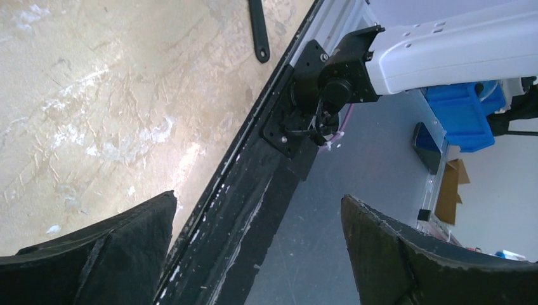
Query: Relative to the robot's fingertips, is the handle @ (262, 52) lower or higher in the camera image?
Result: higher
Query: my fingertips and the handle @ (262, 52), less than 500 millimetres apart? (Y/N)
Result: Y
